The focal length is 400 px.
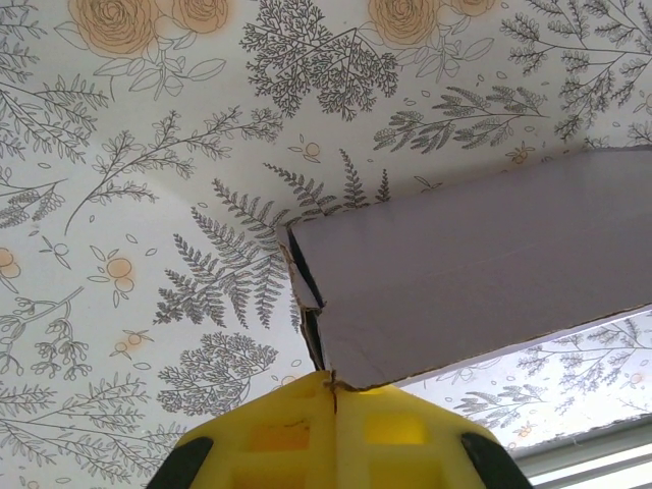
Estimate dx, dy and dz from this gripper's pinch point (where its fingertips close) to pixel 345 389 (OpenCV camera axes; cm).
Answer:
(0.2, -0.5, -1.3)

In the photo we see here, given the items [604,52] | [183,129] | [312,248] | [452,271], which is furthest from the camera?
[604,52]

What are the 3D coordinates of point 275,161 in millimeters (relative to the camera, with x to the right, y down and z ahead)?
(-30, -46, 220)

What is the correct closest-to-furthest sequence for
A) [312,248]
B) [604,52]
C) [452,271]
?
[452,271] < [312,248] < [604,52]

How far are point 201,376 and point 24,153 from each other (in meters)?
0.15

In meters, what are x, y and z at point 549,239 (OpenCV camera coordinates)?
(0.071, -0.002, 0.127)

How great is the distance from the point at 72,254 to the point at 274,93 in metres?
0.14

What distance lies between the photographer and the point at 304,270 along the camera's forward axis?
142 mm

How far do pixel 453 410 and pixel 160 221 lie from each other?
230mm

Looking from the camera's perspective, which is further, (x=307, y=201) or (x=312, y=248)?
(x=307, y=201)

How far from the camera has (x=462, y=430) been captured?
64 millimetres

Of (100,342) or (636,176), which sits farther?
(100,342)

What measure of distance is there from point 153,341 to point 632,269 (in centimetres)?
22.9

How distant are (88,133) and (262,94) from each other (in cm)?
9.1

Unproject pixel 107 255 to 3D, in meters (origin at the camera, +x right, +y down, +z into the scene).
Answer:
(-0.122, 0.006, 0.216)

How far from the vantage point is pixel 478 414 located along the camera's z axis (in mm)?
283

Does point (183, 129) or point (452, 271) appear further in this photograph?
point (183, 129)

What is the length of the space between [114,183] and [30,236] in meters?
0.05

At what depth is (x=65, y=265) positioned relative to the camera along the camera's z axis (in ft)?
0.70

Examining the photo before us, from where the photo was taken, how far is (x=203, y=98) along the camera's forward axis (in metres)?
0.21

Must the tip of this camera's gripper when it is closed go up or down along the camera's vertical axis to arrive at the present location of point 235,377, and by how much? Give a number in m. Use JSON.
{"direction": "down", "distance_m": 0.048}

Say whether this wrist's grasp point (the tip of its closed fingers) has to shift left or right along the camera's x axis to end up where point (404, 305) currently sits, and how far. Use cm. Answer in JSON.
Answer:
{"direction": "right", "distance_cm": 1.8}

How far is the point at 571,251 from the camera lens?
11.7 cm

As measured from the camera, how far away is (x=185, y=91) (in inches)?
8.06

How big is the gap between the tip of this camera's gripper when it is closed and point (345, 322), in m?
0.02

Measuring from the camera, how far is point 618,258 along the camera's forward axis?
109 mm

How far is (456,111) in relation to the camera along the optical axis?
0.758ft
